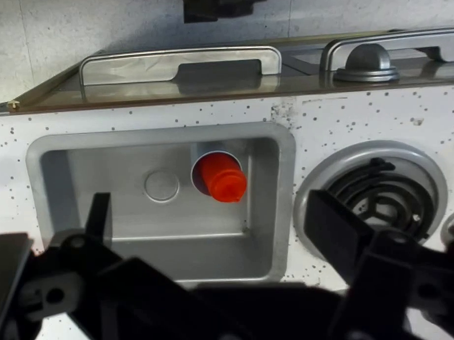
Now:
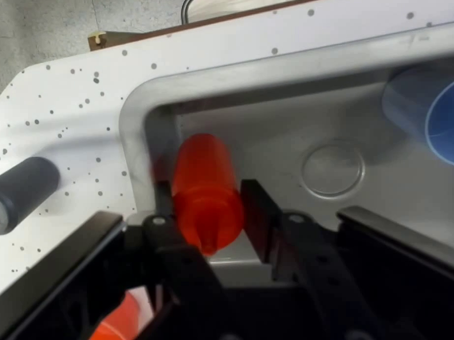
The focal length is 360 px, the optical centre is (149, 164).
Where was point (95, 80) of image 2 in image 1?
[11, 132]
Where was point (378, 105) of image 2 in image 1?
[185, 151]
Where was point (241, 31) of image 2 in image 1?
[96, 116]
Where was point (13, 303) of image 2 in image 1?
on the gripper
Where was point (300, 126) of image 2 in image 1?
[143, 159]
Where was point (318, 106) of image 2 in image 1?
[153, 148]
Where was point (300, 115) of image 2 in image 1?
[143, 152]
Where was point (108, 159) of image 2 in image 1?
[18, 177]
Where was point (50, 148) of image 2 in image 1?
out of view
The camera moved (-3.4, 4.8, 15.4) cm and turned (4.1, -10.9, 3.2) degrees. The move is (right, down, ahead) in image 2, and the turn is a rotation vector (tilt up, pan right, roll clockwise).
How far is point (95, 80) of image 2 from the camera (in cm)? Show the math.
In image 1: (11, 132)
Lens distortion: small
With the camera's turn undone = (11, 132) rotated by (-4.1, 10.9, -3.2) degrees = (85, 164)
Parallax in y = 164 - 80 = 84 px
Pixels from centre = 164 - 164 = 0 px
Depth = (focal length · move down - pixels from centre · move ahead) / parallax = (360 · 4.8 - 0 · 15.4) / 84 = (1728 - 0) / 84 = 1728 / 84 = 20.6 cm
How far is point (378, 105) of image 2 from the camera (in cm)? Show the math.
In image 1: (185, 151)
Lens distortion: small
With the camera's turn undone = (185, 151) rotated by (-4.1, 10.9, -3.2) degrees = (256, 173)
Parallax in x = 256 - 378 = -122 px
Pixels from centre = 256 - 149 = 107 px
Depth = (focal length · move right - pixels from centre · move ahead) / parallax = (360 · (-3.4) - 107 · 15.4) / (-122) = (-1224 - 1647.8) / (-122) = -2871.8 / (-122) = 23.5 cm
